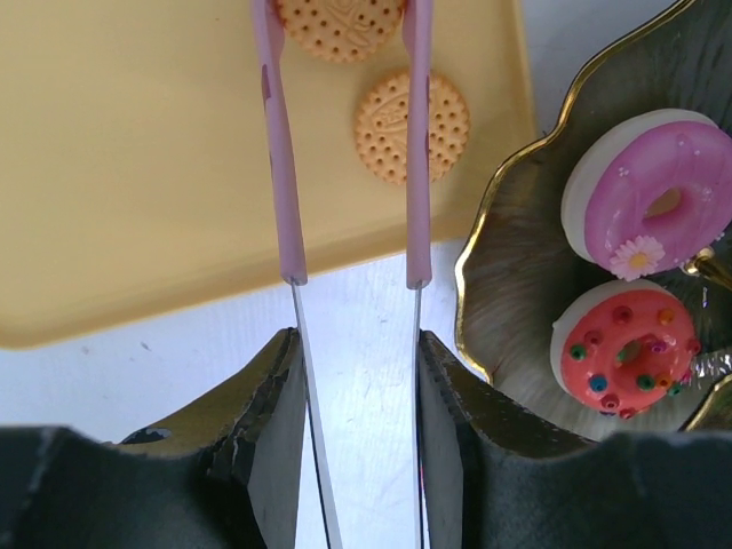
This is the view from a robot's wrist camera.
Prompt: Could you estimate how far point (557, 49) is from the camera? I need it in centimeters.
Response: 20.4

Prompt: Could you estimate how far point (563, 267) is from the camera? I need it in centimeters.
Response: 23.3

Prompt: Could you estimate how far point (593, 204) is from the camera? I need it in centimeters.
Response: 19.2

